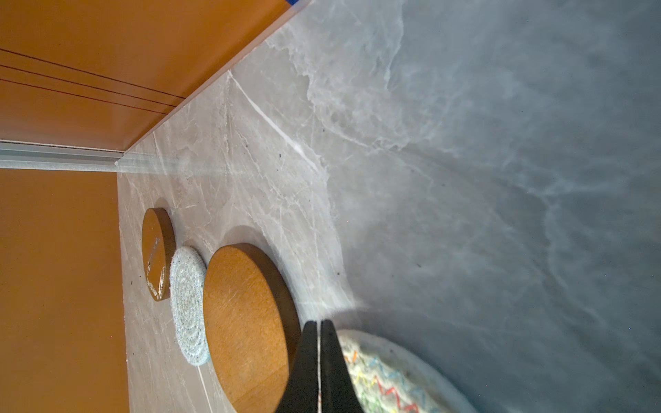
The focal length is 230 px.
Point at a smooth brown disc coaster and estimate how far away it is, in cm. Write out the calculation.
Position in the image: (159, 244)
Endpoints: (158, 208), (158, 300)
Size in pixels = 300 - 208 = 92 px
True size ~ 10.6 cm
Distance from the camera = focal length * true size / size in pixels = 230 * 10.6 / 92 = 26.5 cm
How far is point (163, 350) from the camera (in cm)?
31.9
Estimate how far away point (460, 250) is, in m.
0.078
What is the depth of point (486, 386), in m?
0.073
